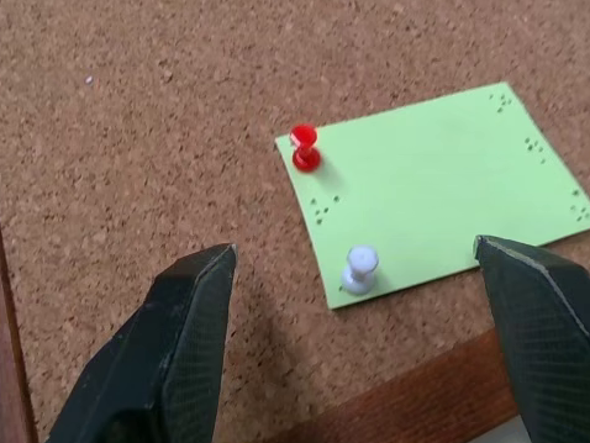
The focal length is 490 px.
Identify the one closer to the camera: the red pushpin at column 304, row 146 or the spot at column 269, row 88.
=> the red pushpin at column 304, row 146
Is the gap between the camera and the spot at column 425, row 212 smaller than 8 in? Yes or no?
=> yes
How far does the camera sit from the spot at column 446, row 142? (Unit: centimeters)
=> 13.5 cm
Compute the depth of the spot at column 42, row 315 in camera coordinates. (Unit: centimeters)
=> 11.8 cm
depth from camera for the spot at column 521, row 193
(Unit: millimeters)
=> 128 mm
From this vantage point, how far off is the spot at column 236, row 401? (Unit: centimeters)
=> 10.9 cm
